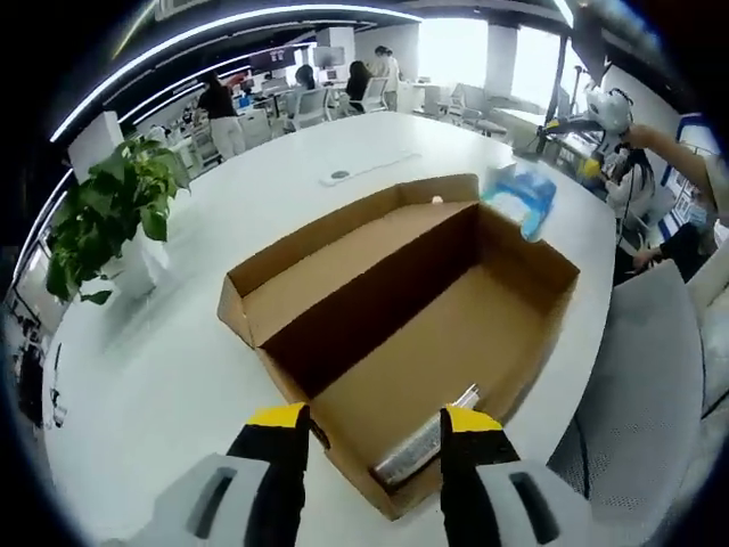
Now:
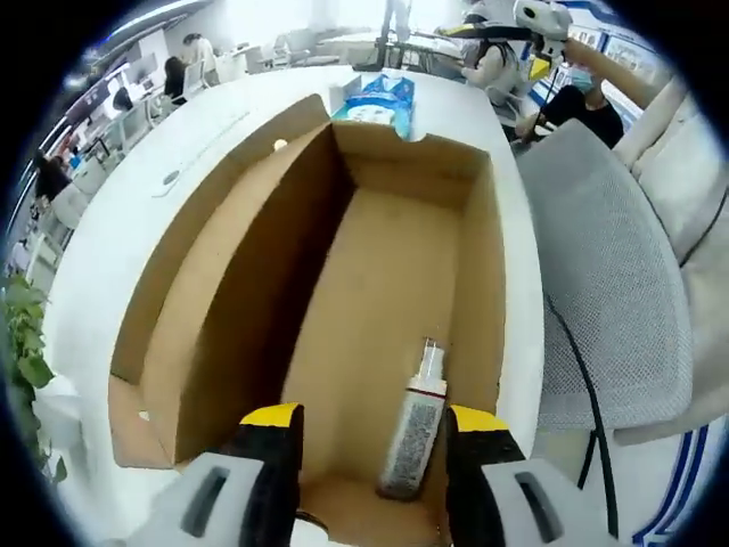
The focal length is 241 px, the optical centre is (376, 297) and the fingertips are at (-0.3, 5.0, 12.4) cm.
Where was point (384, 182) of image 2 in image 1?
[497, 266]
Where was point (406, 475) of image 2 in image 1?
[398, 466]
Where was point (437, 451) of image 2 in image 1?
[436, 458]
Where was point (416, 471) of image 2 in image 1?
[408, 467]
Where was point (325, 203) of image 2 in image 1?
[444, 266]
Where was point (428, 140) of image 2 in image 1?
[540, 245]
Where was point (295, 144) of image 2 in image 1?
[446, 207]
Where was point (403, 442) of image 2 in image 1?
[413, 442]
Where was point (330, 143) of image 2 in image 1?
[470, 220]
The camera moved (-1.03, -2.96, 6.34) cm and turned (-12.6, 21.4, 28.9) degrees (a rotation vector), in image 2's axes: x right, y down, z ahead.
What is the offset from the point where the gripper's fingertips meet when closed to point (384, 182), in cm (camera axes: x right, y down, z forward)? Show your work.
In image 1: (497, 266)
Lens distortion: too large to triangulate
Estimated depth: about 24.1 cm
Right of the camera: about 0.9 cm
Down from the camera: about -12.5 cm
Offset = (right, down, depth) - fingertips = (0.9, -12.5, 24.1) - (-0.3, 5.0, 12.4) = (1.2, -17.5, 11.7) cm
Is that point where the fingertips would close? no
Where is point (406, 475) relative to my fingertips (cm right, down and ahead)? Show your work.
In image 1: (398, 466)
Lens distortion: too large to triangulate
Estimated depth: about 13.0 cm
Right of the camera: about 2.0 cm
Down from the camera: about 12.1 cm
Offset = (right, down, depth) - fingertips = (2.0, 12.1, 13.0) - (-0.3, 5.0, 12.4) = (2.3, 7.1, 0.6) cm
Is that point where the fingertips would close? no
